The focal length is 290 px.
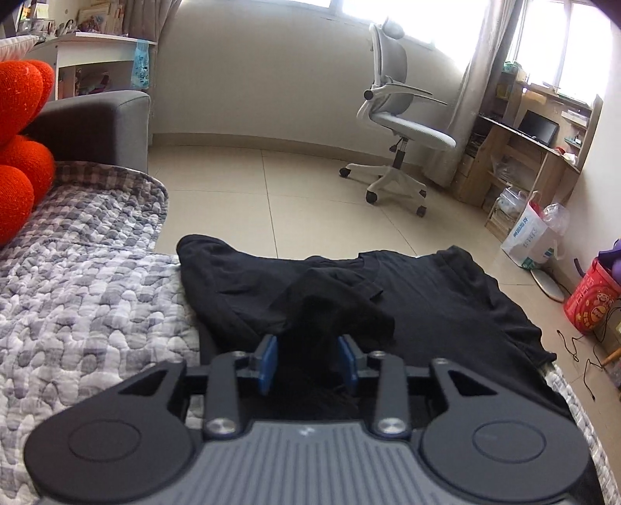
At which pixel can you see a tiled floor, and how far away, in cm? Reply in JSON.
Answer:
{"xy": [280, 186], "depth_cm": 146.8}

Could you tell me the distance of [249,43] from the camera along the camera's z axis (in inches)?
55.74

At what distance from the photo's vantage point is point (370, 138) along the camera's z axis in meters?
2.00

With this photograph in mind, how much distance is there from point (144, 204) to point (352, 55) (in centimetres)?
189.3

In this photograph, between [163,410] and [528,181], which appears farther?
[528,181]

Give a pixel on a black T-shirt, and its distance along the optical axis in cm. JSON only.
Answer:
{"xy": [438, 295], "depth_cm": 29.7}

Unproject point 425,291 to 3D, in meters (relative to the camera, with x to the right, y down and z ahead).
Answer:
(0.130, 0.019, 0.298)

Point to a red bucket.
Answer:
(592, 299)

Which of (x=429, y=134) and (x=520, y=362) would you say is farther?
(x=429, y=134)

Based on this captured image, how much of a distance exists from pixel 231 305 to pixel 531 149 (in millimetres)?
2304

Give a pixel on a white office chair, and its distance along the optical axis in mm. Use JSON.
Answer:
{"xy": [395, 128], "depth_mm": 1348}

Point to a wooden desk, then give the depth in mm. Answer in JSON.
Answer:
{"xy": [532, 152], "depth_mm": 1476}

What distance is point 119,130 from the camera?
1.231 feet

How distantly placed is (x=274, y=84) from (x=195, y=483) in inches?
81.80

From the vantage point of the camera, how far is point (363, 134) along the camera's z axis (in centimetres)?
197.6

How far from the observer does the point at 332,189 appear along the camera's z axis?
1566 millimetres

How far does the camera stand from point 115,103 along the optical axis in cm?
34.6

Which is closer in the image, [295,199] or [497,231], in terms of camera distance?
[295,199]

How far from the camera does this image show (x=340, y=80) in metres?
1.69

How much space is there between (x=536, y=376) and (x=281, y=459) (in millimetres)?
298

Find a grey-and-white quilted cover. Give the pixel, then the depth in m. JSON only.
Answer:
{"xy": [85, 295], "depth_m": 0.197}

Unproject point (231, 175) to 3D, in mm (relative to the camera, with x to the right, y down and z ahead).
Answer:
(-407, -535, 1482)

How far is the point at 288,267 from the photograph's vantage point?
0.29 meters
